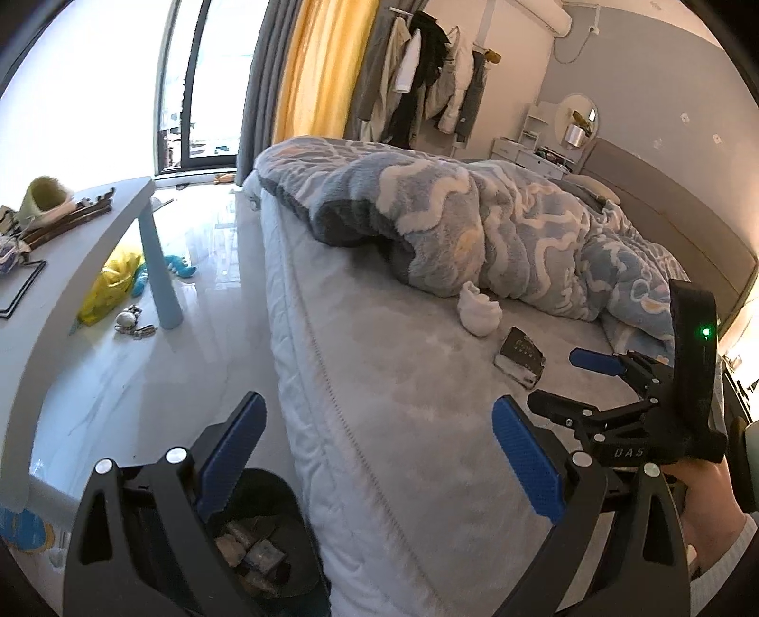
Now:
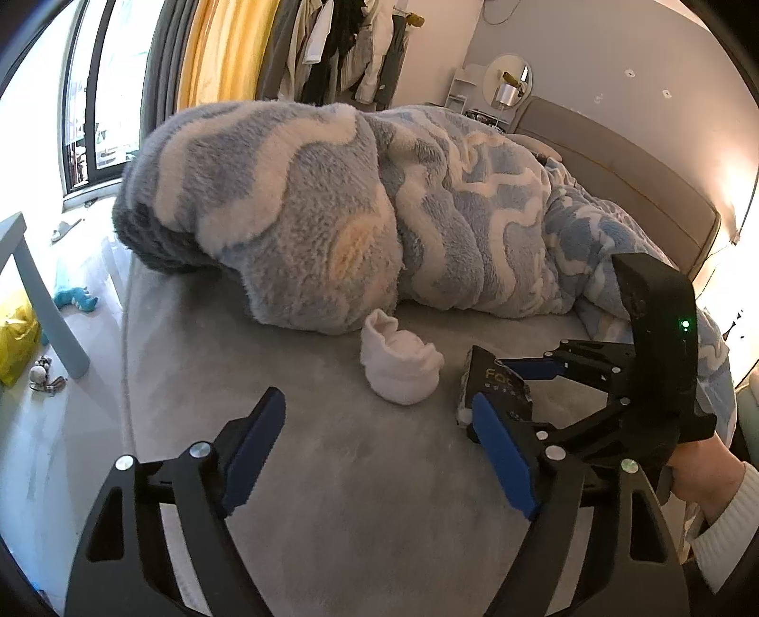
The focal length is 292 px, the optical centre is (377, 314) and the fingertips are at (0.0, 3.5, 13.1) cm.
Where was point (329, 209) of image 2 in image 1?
[459, 223]
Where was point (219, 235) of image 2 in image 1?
[411, 225]
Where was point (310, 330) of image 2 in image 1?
[428, 290]
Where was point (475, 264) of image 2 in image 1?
[525, 267]
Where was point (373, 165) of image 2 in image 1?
[476, 205]
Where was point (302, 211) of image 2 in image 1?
[448, 222]
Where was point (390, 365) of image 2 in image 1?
[475, 306]
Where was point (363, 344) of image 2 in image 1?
[460, 297]
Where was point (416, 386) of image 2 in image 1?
[486, 321]
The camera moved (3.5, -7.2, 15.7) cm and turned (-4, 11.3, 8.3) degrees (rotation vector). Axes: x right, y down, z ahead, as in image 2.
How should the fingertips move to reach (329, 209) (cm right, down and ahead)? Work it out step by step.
In image 1: (459, 223)
Lens distortion: too large to triangulate
Depth ≈ 13.2 cm
Right of the camera ≈ -2.3 cm
Down from the camera ≈ -5.0 cm
From the fingertips = (right, down, depth) − fingertips = (-2.3, -5.0, 13.2) − (0.0, 3.5, 13.1) = (-2.3, -8.5, 0.1) cm
Between the fingers? no
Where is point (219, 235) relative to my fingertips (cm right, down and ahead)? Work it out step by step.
In image 1: (411, 225)
Lens distortion: too large to triangulate
Depth ≈ 11.3 cm
Right of the camera ≈ -7.0 cm
Down from the camera ≈ -3.5 cm
From the fingertips = (right, down, depth) − fingertips = (-7.0, -3.5, 11.3) − (0.0, 3.5, 13.1) = (-7.0, -7.0, -1.8) cm
Between the fingers? no
